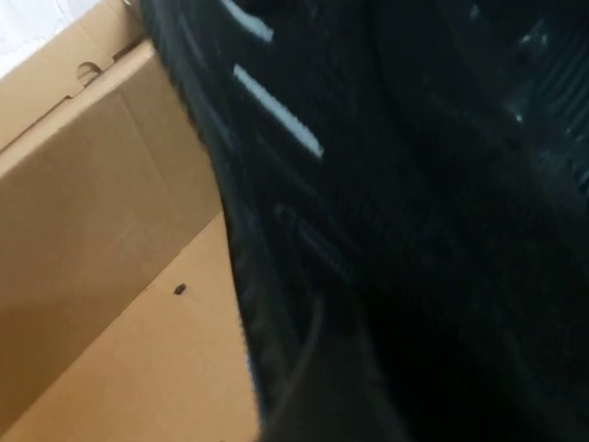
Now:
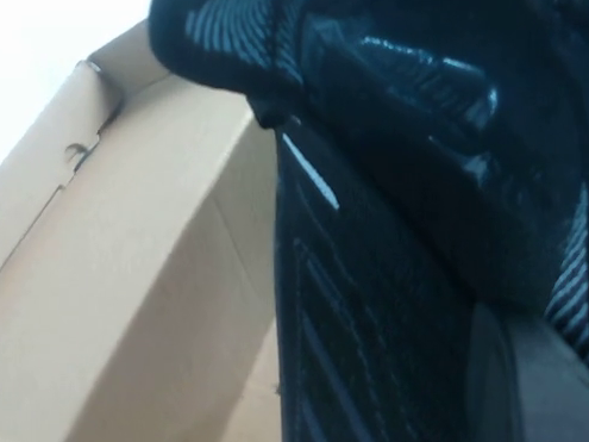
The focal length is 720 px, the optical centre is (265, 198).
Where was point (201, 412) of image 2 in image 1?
[91, 285]
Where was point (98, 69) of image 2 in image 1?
[126, 2]
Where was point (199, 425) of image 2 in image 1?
[87, 296]
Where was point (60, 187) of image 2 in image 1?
[67, 97]
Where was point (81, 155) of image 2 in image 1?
[94, 74]
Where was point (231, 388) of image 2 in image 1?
[133, 278]
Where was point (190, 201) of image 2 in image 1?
[101, 93]
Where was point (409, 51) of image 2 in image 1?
out of view
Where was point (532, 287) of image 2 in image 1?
moved
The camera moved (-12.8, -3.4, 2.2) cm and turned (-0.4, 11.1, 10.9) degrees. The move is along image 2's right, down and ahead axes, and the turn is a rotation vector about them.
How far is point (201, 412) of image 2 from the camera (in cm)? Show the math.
Same point in image 1: (91, 285)
Lens distortion: small
Corrected for the turn = (91, 285) rotated by (0.4, -11.1, -10.9) degrees = (-44, 333)
Shift in x = -44 - 201 = -245 px
Pixels from centre = -44 - 265 = -309 px
Depth = (focal length * move right - pixels from centre * move ahead) / shift = (720 * (-12.8) - (-309) * 2.2) / (-245) = (-9216 - (-679.8)) / (-245) = -8536.2 / (-245) = 34.8 cm
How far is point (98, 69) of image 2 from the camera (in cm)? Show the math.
Same point in image 1: (126, 2)
Lens distortion: small
Corrected for the turn = (126, 2) rotated by (0.4, -11.1, -10.9) degrees = (-64, 29)
Shift in x = -64 - 98 = -162 px
Pixels from centre = -64 - 265 = -329 px
Depth = (focal length * move right - pixels from centre * move ahead) / shift = (720 * (-12.8) - (-329) * 2.2) / (-162) = (-9216 - (-723.8)) / (-162) = -8492.2 / (-162) = 52.4 cm
